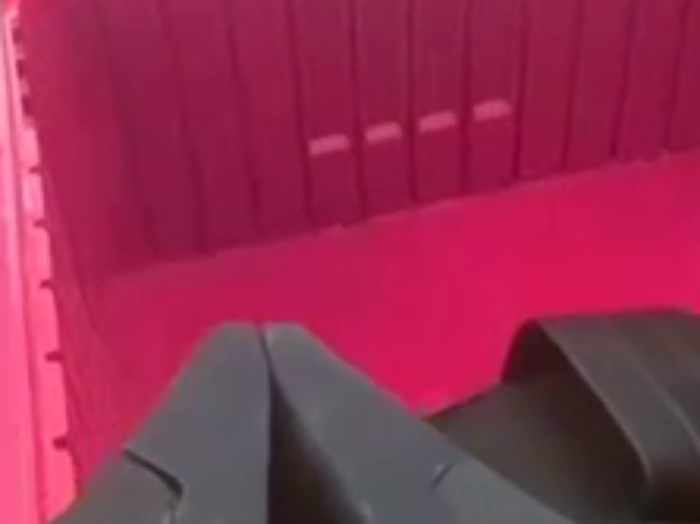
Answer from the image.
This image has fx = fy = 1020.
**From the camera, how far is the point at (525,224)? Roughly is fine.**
62 cm

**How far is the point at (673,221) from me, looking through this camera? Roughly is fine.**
63 cm

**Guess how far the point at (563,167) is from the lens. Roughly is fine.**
65 cm

